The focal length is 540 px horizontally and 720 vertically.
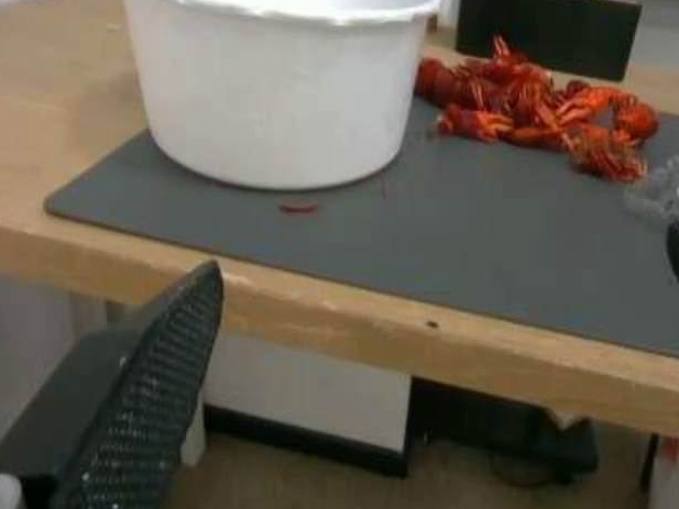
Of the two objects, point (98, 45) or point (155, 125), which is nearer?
point (155, 125)

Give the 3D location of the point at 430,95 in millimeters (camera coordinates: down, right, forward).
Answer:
(-117, 90, 510)

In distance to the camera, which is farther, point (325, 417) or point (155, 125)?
point (325, 417)

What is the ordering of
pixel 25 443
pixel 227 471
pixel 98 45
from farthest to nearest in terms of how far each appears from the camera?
pixel 227 471, pixel 98 45, pixel 25 443

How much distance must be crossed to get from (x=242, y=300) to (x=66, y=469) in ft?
0.659

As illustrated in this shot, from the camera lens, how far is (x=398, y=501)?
1.159m

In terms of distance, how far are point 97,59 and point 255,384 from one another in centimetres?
78.0

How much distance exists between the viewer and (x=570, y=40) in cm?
65.4

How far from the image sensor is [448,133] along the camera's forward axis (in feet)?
1.447

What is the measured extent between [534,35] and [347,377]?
678mm

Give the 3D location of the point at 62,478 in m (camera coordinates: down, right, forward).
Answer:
(0.020, -0.034, 0.071)

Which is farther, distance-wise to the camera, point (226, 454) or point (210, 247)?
point (226, 454)

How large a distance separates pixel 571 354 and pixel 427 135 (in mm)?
226

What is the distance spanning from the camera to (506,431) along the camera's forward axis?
1223 millimetres

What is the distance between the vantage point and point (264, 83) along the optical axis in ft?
0.989

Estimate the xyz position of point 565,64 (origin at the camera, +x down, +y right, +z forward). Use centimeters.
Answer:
(-18.8, 29.8, 66.7)

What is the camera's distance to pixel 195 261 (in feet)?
0.924

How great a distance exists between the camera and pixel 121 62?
52.5 cm

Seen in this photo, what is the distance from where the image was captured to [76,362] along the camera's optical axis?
0.087 metres

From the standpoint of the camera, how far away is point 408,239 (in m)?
0.310

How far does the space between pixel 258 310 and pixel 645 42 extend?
2897 mm

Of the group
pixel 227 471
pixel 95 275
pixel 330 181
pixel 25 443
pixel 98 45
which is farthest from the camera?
pixel 227 471

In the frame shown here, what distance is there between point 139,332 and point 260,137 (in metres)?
0.238
